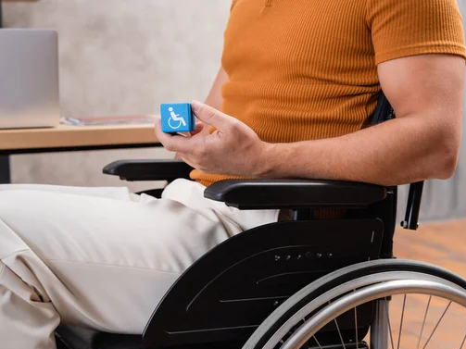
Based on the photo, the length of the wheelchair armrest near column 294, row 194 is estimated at 1.0 ft.
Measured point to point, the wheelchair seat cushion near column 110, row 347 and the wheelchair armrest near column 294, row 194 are 1.3 ft apart.
